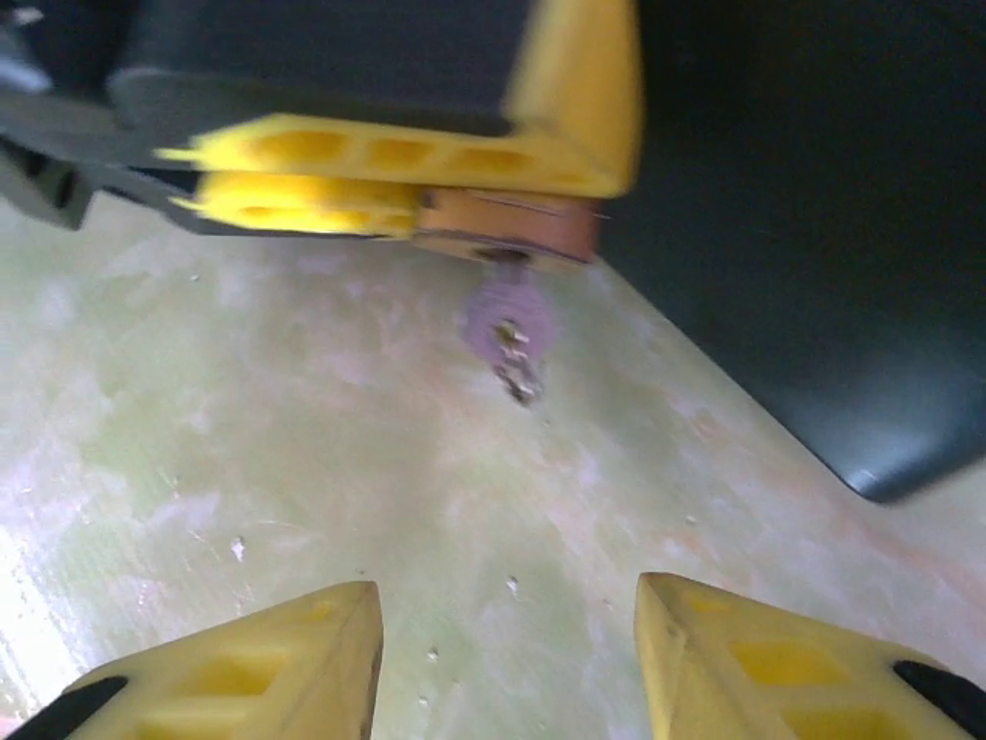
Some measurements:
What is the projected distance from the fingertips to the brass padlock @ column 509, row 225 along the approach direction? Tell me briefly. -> 2.2 cm along the approach axis.
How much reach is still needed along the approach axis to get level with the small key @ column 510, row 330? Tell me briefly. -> I'd say 2.2 cm.
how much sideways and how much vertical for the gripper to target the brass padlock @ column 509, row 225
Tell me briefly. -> Correction is 0.0 cm to the right and 5.4 cm up.
